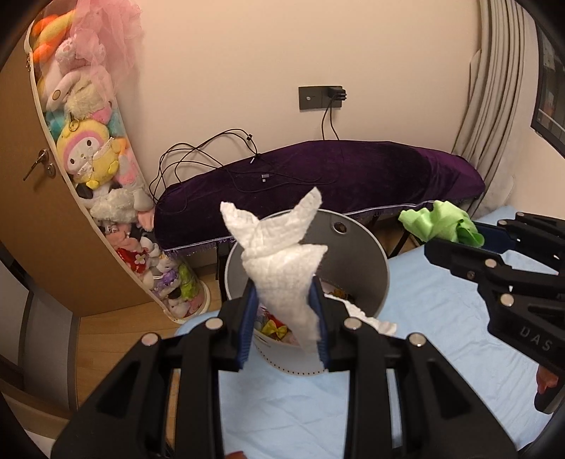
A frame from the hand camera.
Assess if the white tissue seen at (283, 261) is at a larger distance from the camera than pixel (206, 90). No.
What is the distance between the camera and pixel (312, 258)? I'd estimate 10.7 centimetres.
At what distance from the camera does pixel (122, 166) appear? The camera is 46.8 centimetres from pixel (122, 166).
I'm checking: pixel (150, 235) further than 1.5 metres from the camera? No.
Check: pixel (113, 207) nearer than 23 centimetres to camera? No.
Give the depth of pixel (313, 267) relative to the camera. 10.6 centimetres, roughly.
